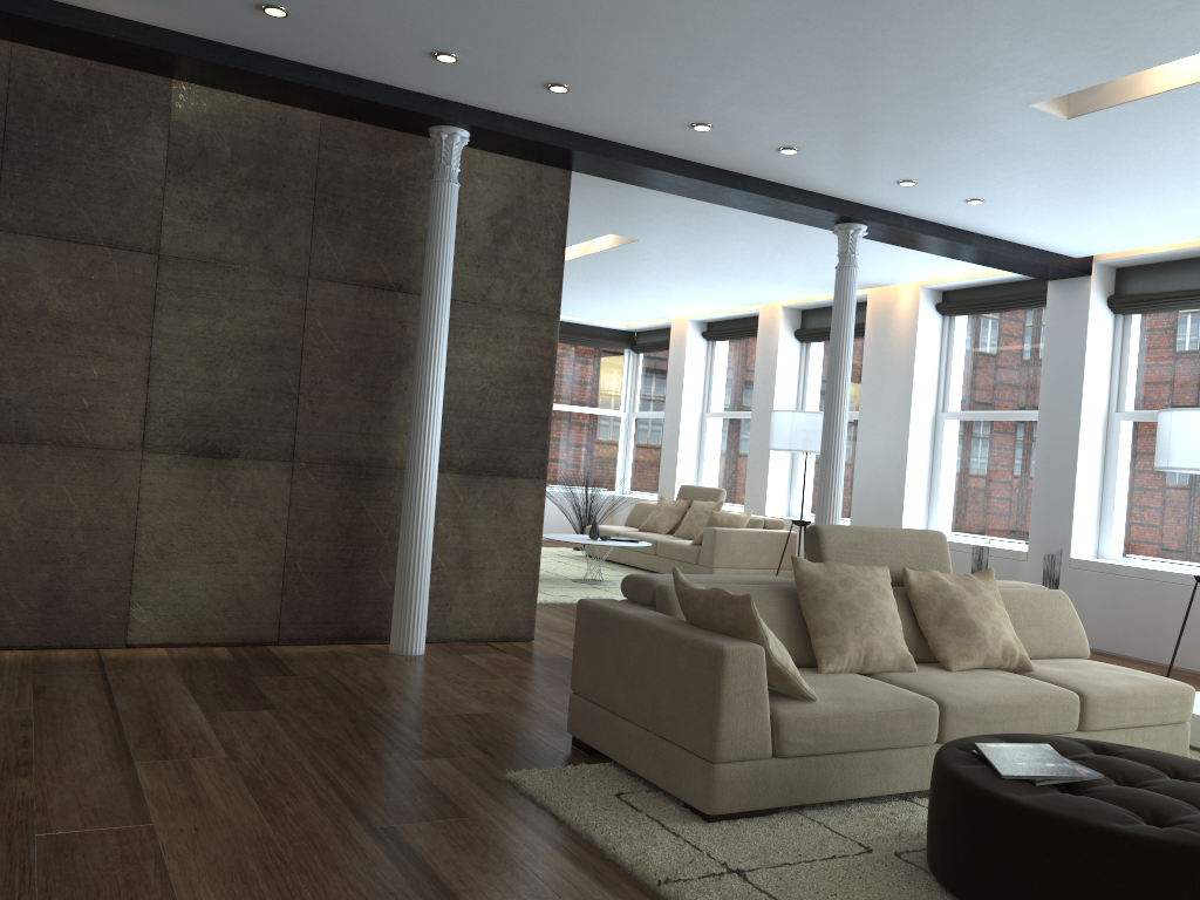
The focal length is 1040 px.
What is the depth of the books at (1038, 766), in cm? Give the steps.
Edges: (973, 750), (1104, 778)
Actual size ≈ 38.5 cm
Size in pixels = √((1104 - 973)² + (778 - 750)²) = 134 px
Distance = focal length · actual size / size in pixels = 1040 · 38.5 / 134 = 298.8 cm
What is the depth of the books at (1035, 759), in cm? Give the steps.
Edges: (975, 743), (1082, 778)
Actual size ≈ 32.6 cm
Size in pixels = √((1082 - 975)² + (778 - 743)²) = 113 px
Distance = focal length · actual size / size in pixels = 1040 · 32.6 / 113 = 300.0 cm
